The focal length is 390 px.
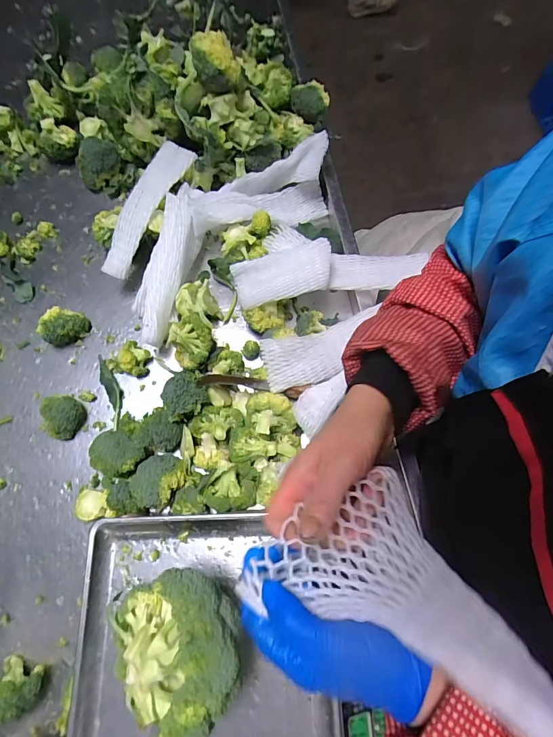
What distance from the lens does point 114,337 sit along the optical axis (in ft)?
1.992

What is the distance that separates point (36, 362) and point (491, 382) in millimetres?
609

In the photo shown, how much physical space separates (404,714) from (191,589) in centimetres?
16.9

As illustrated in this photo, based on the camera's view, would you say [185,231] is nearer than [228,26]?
Yes

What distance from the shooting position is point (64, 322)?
56.6 centimetres

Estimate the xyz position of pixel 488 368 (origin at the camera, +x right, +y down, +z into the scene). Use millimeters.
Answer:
(151, 0, 276)

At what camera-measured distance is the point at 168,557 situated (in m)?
0.398

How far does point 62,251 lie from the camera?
2.153 feet

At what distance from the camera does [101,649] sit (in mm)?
379

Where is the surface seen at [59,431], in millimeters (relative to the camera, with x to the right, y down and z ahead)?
(-301, 87, 538)

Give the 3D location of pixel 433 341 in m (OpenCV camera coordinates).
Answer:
(0.130, -0.022, 0.321)

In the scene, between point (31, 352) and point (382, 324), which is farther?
point (31, 352)

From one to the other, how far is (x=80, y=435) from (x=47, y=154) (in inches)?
20.30

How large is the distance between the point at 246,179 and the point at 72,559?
60.0 centimetres

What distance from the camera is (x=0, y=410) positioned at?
57.1cm

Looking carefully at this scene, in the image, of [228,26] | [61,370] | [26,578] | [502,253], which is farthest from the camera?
[228,26]

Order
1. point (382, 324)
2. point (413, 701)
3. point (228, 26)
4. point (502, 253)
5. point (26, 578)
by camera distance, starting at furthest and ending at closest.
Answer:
point (228, 26) → point (26, 578) → point (382, 324) → point (502, 253) → point (413, 701)

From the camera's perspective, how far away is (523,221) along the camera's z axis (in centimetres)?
24.6

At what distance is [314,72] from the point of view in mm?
1920

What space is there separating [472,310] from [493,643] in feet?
0.806

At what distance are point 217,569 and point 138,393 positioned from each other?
0.936 ft

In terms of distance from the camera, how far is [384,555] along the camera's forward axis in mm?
253

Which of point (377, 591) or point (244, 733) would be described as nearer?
point (377, 591)
